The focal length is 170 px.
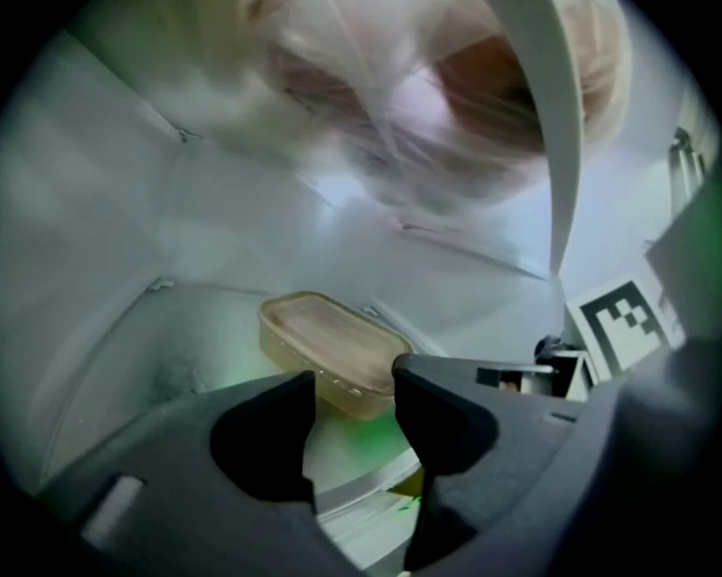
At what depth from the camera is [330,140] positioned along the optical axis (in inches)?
4.20

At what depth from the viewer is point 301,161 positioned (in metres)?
0.17

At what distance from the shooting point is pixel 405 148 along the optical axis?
3.43 inches

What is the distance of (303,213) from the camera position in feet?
0.82

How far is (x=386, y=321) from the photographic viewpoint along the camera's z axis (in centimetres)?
35.3

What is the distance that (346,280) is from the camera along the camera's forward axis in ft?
1.12

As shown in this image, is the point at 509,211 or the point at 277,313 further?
the point at 277,313

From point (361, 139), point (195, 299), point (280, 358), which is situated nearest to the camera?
point (361, 139)

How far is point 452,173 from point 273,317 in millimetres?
185

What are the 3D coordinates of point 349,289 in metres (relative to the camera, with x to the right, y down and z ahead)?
(-0.022, 0.001, 0.354)

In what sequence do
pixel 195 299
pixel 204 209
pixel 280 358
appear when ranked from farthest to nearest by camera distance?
pixel 195 299 > pixel 204 209 > pixel 280 358

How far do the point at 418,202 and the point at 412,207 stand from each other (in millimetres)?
29

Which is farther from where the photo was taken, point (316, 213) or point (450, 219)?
point (316, 213)

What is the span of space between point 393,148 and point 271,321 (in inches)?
6.48

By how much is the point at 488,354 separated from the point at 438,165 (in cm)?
23.5

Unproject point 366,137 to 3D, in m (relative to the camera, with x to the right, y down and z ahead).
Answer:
(0.004, -0.094, 0.090)

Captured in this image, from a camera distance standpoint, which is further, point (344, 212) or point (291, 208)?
point (344, 212)

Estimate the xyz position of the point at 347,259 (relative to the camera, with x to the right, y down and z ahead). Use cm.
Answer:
(-2.5, -5.3, 32.3)

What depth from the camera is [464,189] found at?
4.14 inches

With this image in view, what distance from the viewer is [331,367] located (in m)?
0.13

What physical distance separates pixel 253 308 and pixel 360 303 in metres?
0.21

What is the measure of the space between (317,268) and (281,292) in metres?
0.08

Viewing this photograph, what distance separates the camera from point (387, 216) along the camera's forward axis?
1.047ft
